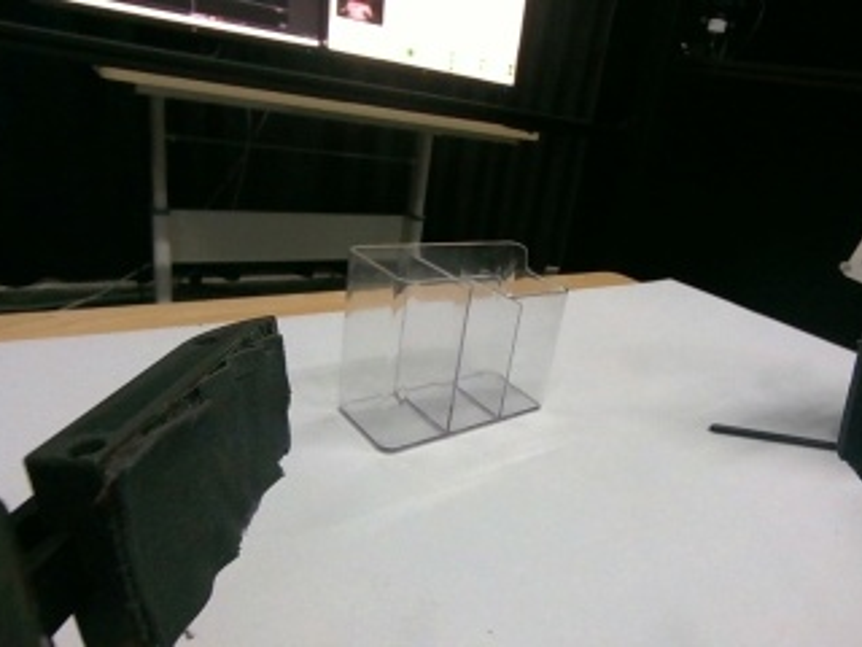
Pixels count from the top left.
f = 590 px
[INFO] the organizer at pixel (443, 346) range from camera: 32.0cm
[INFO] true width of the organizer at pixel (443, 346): 13.2cm
